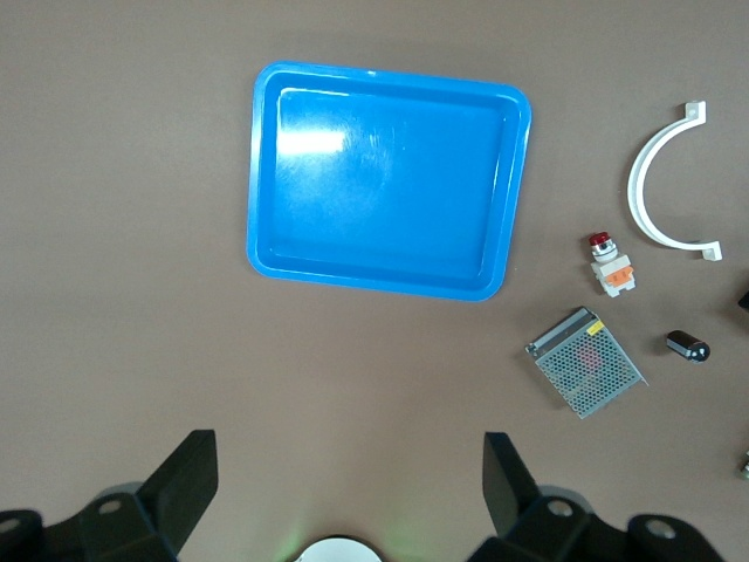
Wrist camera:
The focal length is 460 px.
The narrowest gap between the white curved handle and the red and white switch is 0.035 m.
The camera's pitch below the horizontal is 77°.
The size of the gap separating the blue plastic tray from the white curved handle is 0.138 m.
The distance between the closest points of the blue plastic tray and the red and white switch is 0.105 m.
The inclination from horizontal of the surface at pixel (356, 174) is 0°.
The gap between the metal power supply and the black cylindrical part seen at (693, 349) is 0.054 m.
